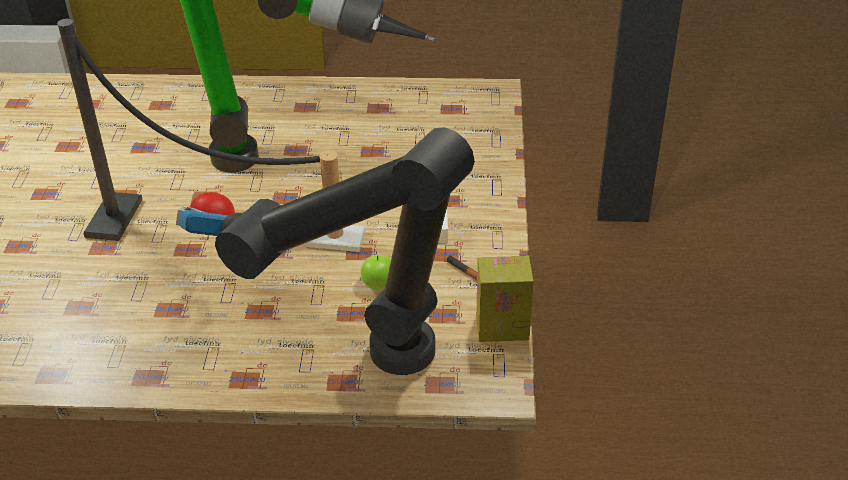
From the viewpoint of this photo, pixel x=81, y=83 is 1.8m away.
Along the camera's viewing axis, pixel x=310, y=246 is 1.9m out.
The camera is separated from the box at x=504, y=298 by 1.7m.
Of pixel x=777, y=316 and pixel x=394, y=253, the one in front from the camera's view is pixel x=394, y=253.
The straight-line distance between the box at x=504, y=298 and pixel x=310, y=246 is 0.4m.
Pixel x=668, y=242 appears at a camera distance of 3.3m.
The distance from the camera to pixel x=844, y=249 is 3.3m.
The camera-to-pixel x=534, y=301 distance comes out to 3.1m.
